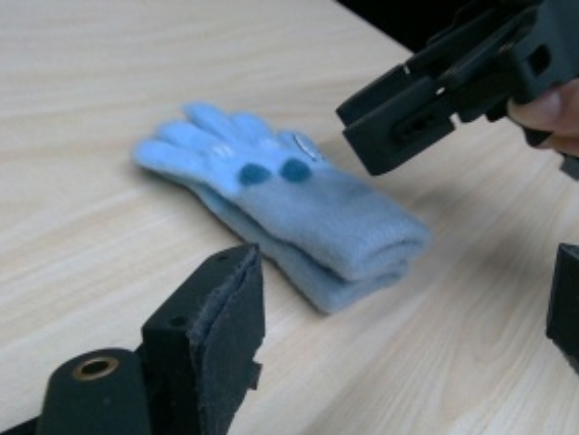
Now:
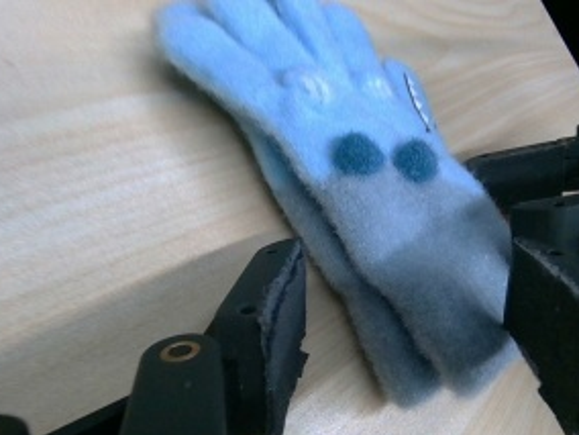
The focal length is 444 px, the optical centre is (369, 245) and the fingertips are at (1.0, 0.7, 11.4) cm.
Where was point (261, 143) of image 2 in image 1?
[202, 190]
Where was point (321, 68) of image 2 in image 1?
[226, 142]
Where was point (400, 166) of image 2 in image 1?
[284, 175]
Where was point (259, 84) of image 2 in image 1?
[191, 159]
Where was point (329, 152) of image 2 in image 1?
[236, 178]
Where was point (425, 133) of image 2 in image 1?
[307, 156]
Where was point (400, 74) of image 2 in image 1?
[290, 136]
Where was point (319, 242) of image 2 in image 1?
[252, 234]
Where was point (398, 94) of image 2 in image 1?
[287, 145]
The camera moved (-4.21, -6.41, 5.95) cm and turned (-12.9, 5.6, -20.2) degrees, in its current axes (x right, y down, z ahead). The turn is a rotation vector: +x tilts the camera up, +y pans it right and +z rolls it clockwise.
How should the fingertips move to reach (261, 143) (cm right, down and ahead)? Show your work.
In image 1: (202, 190)
Lens distortion: small
Corrected for the turn = (202, 190) rotated by (12.9, -5.6, 20.2) degrees = (189, 10)
Shift in y = 10 - 143 = -133 px
Pixels from centre = 10 - 245 = -235 px
Depth = (focal length * move down - pixels from centre * move ahead) / shift = (444 * (-6.41) - (-235) * 5.95) / (-133) = (-2846.04 - (-1398.25)) / (-133) = -1447.79 / (-133) = 10.9 cm
Right of the camera = (x - centre x) * depth / focal length = (261 - 369) * 10.9 / 444 = -2.7 cm
Down from the camera = (y - centre y) * depth / focal length = (143 - 245) * 10.9 / 444 = -2.5 cm
From the fingertips = (right, down, depth) - fingertips = (-2.7, -2.5, 10.9) - (1.0, 0.7, 11.4) = (-3.7, -3.2, -0.5) cm
If I closed now, would that point be between the fingertips? no
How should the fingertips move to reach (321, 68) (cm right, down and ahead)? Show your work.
In image 1: (226, 142)
Lens distortion: small
Corrected for the turn = (226, 142) rotated by (12.9, -5.6, 20.2) degrees = (230, -34)
Shift in y = -34 - 68 = -102 px
Pixels from centre = -34 - 245 = -279 px
Depth = (focal length * move down - pixels from centre * move ahead) / shift = (444 * (-6.41) - (-279) * 5.95) / (-102) = (-2846.04 - (-1660.05)) / (-102) = -1185.99 / (-102) = 11.6 cm
Right of the camera = (x - centre x) * depth / focal length = (321 - 369) * 11.6 / 444 = -1.3 cm
Down from the camera = (y - centre y) * depth / focal length = (68 - 245) * 11.6 / 444 = -4.6 cm
From the fingertips = (right, down, depth) - fingertips = (-1.3, -4.6, 11.6) - (1.0, 0.7, 11.4) = (-2.3, -5.3, 0.2) cm
If I closed now, would that point be between the fingertips? no
